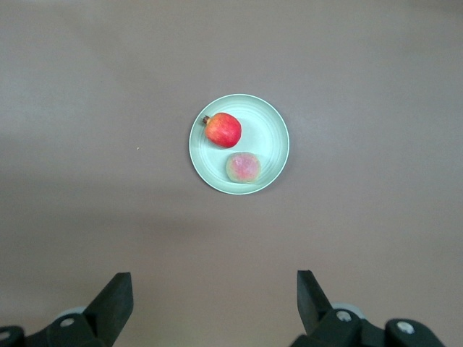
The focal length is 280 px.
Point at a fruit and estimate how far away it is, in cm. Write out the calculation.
Position in the image: (222, 130)
Endpoints: (218, 112), (227, 148)
Apparent span = √((227 - 218)² + (148 - 112)²) = 37 px
Real span ≈ 7.7 cm
Depth = focal length × real span / apparent span = 280 × 7.7 / 37 = 58.3 cm
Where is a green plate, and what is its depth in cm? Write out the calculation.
Position in the image: (264, 131)
Endpoints: (189, 144), (289, 144)
Apparent span = 289 - 189 = 100 px
Real span ≈ 22.6 cm
Depth = focal length × real span / apparent span = 280 × 22.6 / 100 = 63.3 cm
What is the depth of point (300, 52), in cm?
63.2
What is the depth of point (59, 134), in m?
0.64
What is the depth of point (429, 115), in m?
0.65
